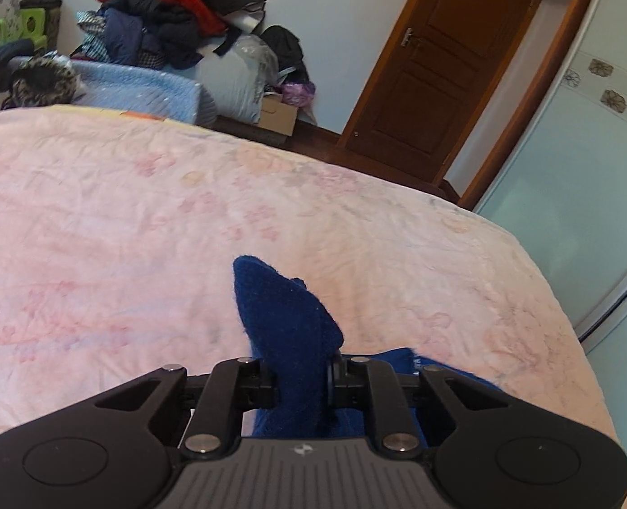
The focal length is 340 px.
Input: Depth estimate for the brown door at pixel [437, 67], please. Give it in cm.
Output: Somewhere near 201.0 cm.
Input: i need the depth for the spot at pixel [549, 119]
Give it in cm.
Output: Its depth is about 103.8 cm.
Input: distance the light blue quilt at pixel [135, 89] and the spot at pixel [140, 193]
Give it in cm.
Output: Straight line: 43.5 cm.
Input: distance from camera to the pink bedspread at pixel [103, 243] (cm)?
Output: 29.1 cm or so.
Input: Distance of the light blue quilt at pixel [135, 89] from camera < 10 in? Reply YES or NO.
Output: NO.
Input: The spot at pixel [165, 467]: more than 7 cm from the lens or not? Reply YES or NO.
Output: NO.
